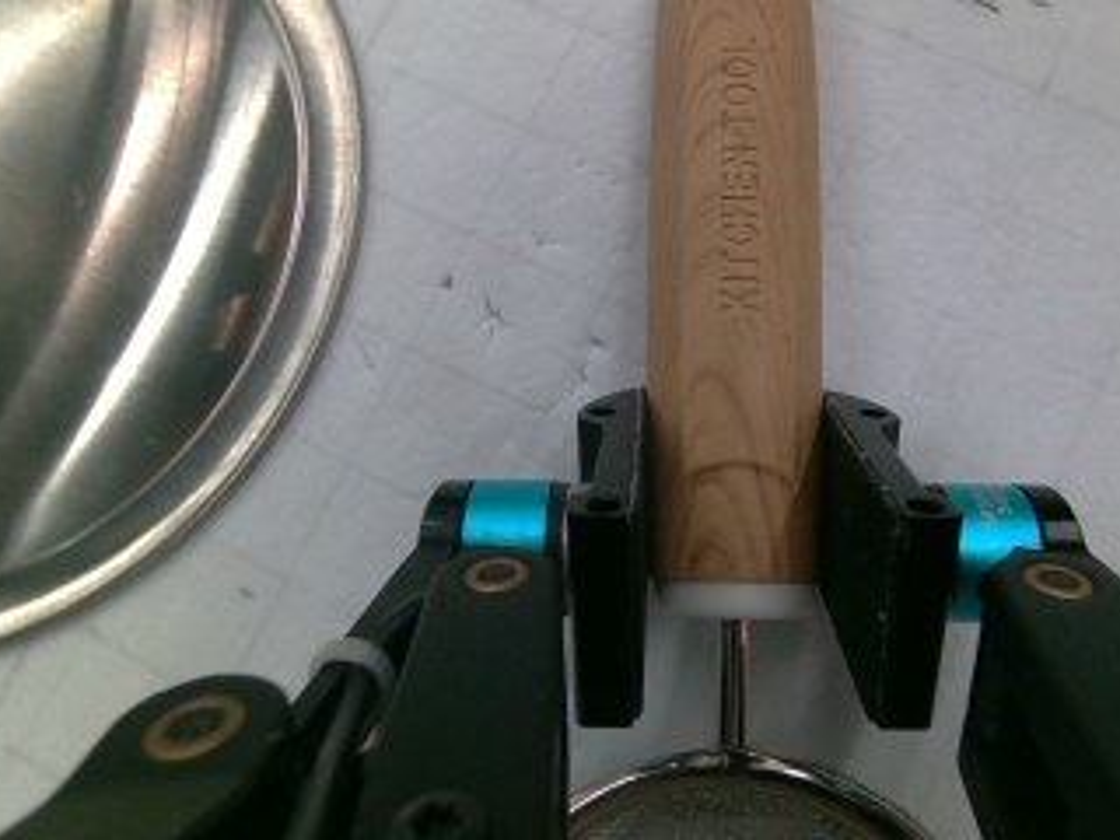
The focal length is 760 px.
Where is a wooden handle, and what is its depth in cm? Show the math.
Location: (733, 215)
Edge pixels: (652, 306), (817, 306)
Span in the image = 817 - 652 = 165 px
Real span ≈ 2.0 cm
Depth = focal length · real span / span in the image = 760 · 2.0 / 165 = 9.2 cm
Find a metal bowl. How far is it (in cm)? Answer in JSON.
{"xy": [141, 127], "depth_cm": 11.8}
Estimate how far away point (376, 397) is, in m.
0.116
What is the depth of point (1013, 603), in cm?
6.5
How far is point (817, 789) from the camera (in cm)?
8.7
